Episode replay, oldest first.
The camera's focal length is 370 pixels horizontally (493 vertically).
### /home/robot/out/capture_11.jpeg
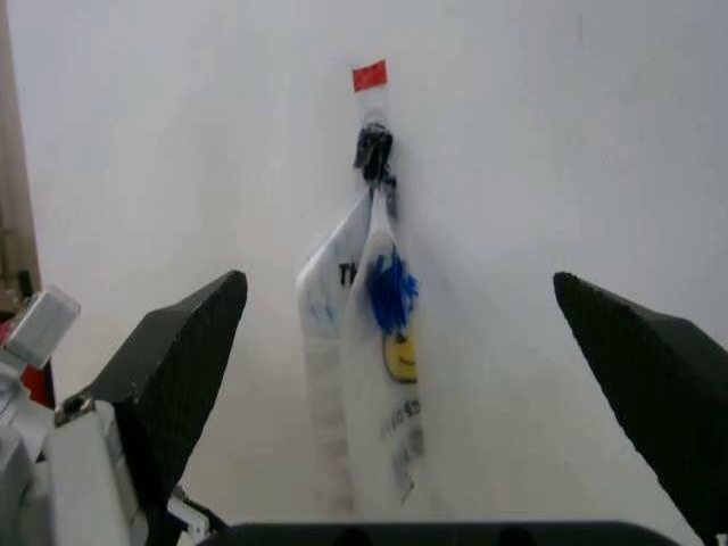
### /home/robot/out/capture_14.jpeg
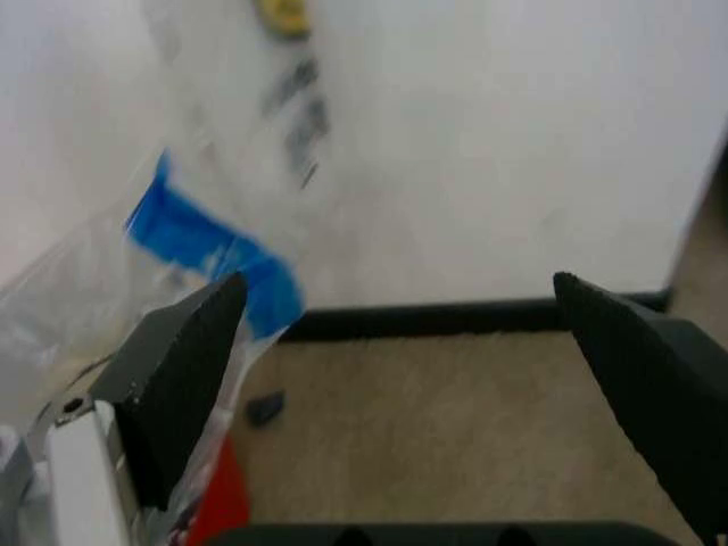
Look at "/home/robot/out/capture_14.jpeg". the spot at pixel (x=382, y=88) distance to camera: 42.5 centimeters
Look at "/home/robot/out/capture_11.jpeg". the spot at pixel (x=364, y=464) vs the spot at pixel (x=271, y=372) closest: the spot at pixel (x=364, y=464)
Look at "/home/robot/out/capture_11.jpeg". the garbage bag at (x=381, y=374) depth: 48.2 centimeters
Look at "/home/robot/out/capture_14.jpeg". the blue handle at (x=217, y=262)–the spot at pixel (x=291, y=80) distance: 19.3 centimeters
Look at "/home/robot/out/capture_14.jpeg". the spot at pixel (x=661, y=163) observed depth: 43.7 centimeters
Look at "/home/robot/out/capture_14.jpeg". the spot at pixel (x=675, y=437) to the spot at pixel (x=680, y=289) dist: 68.1 centimeters
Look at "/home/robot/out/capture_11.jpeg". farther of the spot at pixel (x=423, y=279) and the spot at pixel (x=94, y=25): the spot at pixel (x=94, y=25)
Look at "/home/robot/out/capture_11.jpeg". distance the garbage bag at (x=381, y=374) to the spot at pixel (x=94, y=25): 72.7 centimeters
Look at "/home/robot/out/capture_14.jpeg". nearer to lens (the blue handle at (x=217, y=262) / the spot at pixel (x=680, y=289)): the blue handle at (x=217, y=262)
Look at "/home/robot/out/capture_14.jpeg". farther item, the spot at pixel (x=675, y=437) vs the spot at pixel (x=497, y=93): the spot at pixel (x=497, y=93)
